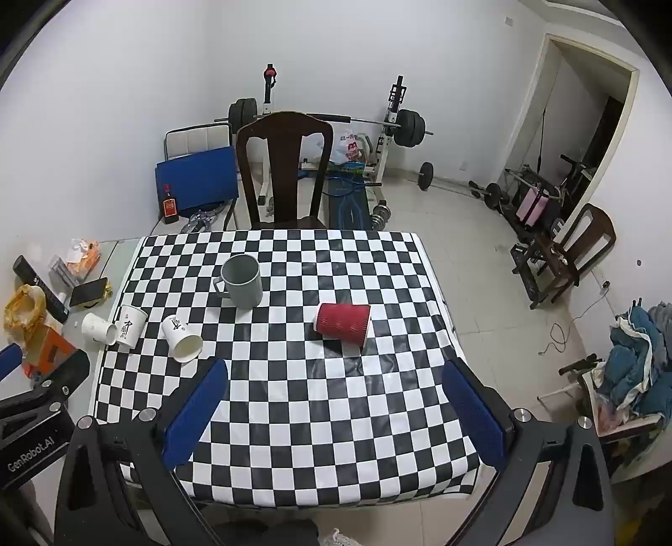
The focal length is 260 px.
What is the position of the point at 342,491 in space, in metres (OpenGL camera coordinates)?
(0.013, -0.367, -0.353)

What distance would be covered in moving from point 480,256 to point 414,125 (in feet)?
3.844

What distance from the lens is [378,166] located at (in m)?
2.088

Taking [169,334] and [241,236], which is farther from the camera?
[241,236]

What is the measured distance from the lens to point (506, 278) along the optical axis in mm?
1781

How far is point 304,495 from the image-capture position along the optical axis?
0.341 metres

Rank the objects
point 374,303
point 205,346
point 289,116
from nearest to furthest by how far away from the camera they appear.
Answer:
1. point 205,346
2. point 374,303
3. point 289,116

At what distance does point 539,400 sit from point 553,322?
2.554 ft

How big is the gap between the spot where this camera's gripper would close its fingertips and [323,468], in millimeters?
385

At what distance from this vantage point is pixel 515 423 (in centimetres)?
6.2

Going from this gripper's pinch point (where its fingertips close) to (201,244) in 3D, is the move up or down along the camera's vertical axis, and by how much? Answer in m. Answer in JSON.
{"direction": "up", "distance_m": 0.151}

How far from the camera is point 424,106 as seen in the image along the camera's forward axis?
72.91 inches

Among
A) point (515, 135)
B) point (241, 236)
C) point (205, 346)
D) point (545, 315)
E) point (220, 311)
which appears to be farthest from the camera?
point (515, 135)

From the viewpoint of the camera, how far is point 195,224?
1.124 meters

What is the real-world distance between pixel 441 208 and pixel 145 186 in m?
2.340

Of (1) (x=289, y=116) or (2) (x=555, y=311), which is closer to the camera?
(1) (x=289, y=116)

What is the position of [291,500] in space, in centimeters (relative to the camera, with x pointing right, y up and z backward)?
(-7.5, -37.8, -33.2)

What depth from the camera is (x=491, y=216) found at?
235.6cm

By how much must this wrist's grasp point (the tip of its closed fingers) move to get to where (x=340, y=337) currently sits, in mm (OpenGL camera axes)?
(11, -71, -387)

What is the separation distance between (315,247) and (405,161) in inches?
84.88

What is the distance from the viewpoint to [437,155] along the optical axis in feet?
7.513

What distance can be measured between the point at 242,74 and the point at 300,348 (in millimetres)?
2190

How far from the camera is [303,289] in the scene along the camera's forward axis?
61.4 cm

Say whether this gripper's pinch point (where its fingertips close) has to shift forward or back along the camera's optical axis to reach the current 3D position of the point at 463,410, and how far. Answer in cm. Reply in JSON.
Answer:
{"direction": "back", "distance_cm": 4.3}

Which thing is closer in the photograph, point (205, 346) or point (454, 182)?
point (205, 346)

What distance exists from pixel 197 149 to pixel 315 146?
1.235 meters

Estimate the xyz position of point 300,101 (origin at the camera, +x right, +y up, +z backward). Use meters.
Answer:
(-0.290, 1.556, -1.778)
